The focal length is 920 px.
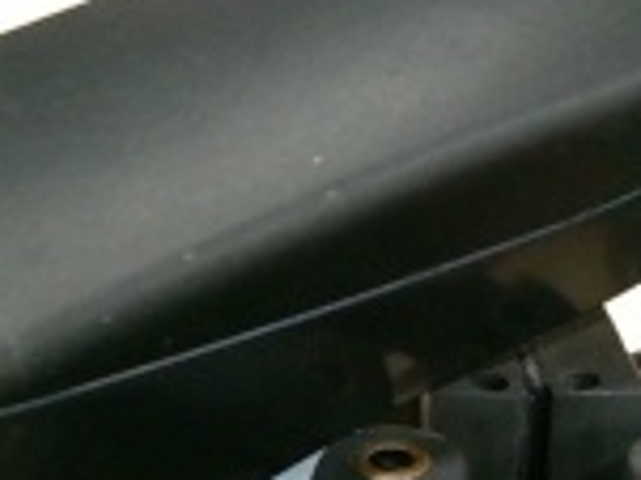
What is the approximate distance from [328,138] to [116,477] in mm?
22

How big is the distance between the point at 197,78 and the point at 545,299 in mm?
27

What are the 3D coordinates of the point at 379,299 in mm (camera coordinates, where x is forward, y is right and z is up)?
(55, 4, -4)

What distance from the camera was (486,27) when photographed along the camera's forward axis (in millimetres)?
61

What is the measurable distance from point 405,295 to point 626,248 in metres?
0.020

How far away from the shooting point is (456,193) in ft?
0.178

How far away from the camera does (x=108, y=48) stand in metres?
0.061

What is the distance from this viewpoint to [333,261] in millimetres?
52

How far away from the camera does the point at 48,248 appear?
0.049 meters

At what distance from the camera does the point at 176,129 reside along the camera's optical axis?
0.055m

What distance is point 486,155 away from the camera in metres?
0.055

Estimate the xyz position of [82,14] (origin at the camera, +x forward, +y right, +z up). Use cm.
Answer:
(6.4, -1.5, 1.4)

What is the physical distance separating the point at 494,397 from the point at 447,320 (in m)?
0.021

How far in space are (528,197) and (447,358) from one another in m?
0.011

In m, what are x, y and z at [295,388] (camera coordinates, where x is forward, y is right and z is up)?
(0.055, -0.001, -0.009)

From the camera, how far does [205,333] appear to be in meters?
0.049

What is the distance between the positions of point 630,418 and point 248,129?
0.129ft

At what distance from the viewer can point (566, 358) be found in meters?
0.076
